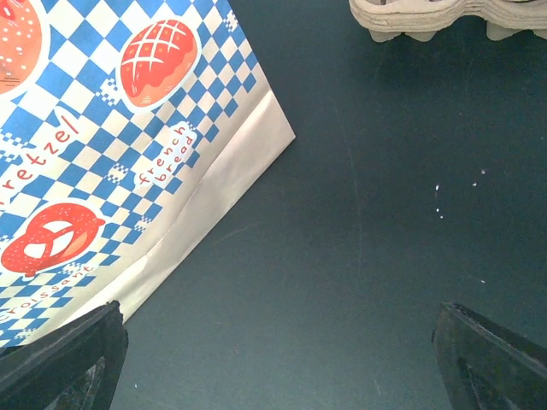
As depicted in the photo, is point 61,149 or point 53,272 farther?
point 53,272

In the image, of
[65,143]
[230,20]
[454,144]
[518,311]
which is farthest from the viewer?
[454,144]

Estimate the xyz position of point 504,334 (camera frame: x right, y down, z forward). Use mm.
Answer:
(52, 28, 73)

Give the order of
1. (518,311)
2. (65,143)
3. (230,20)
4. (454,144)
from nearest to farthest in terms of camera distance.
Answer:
(65,143) < (230,20) < (518,311) < (454,144)

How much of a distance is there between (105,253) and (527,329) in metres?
0.317

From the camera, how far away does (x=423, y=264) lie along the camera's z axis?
0.284 meters

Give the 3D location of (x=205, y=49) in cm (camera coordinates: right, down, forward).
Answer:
(-3.9, -9.4, 20.0)

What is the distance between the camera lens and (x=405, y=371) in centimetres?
26.6

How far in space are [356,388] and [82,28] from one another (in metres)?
0.301

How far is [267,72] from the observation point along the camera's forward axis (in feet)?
1.228

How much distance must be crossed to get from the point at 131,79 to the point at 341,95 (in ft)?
0.760

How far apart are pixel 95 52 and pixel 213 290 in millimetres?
230

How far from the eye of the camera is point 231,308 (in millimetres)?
313

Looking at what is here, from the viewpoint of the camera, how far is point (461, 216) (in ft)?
0.939

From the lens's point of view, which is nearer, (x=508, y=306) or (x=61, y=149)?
(x=61, y=149)

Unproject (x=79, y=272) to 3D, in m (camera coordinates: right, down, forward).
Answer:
(-0.128, 0.044, 0.222)

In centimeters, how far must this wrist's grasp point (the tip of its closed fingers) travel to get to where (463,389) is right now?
4.8

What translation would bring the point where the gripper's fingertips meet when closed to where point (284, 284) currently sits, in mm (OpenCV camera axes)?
(10, 38, 212)

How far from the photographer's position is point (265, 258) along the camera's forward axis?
31.8 centimetres

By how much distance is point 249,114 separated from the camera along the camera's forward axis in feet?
0.885

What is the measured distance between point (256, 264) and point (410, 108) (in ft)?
0.696

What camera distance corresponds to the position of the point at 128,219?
22.4cm

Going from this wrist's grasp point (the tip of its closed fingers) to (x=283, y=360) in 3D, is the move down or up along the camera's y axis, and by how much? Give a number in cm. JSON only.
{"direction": "down", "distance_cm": 10.2}

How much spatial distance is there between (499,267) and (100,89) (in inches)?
12.17

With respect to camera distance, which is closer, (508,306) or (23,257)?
(23,257)

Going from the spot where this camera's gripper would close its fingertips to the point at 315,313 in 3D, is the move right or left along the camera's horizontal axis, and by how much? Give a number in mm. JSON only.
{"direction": "right", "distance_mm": 38}

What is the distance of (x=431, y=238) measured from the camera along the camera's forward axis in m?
0.288
